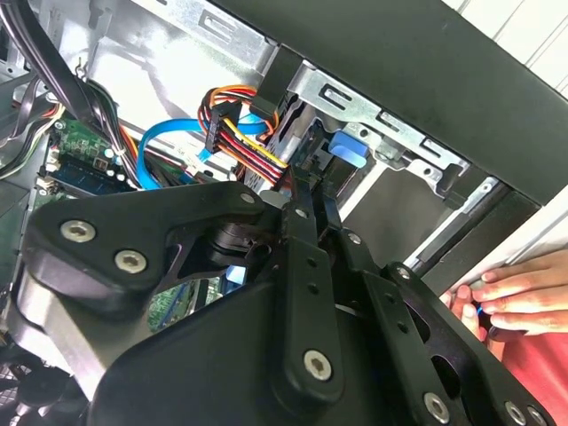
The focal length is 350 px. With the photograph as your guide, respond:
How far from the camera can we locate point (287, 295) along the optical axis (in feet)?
0.258

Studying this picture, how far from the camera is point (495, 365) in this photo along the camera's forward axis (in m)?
0.092

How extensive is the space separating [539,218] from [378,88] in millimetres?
355

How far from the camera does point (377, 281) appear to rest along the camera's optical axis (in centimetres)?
10.1

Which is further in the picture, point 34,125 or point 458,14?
point 34,125

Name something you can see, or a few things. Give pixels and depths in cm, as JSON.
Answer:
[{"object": "blue carrier", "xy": [348, 147], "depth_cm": 14.9}]

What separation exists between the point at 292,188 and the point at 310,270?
0.186 ft

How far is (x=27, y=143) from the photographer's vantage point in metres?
0.292

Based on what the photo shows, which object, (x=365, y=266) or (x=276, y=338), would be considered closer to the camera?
(x=276, y=338)

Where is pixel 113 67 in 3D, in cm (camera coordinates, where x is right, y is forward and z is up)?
(-13.7, 28.1, 11.6)

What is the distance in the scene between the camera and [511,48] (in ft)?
0.925

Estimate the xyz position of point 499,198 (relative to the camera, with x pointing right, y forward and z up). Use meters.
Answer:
(0.094, 0.151, 0.005)

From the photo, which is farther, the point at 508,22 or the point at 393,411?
the point at 508,22

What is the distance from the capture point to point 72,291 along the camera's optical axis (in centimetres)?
6.9

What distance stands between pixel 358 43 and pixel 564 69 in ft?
0.925

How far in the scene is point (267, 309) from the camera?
82 mm

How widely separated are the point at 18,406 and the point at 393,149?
15.23 inches

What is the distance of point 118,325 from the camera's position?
0.231ft
